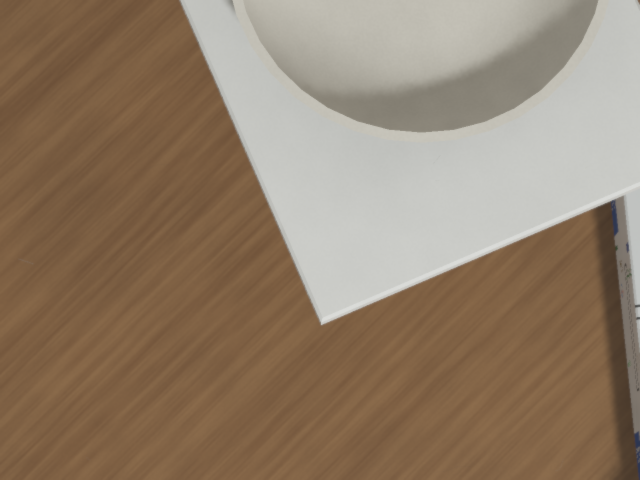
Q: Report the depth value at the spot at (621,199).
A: 957 millimetres.
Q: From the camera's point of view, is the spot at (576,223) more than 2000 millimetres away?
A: No.
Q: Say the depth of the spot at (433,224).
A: 738 millimetres.
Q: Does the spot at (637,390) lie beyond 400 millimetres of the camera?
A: Yes.
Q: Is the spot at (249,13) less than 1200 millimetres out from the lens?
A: Yes.
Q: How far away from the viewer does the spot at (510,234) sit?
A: 738 millimetres.
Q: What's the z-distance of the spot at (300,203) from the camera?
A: 739 millimetres.
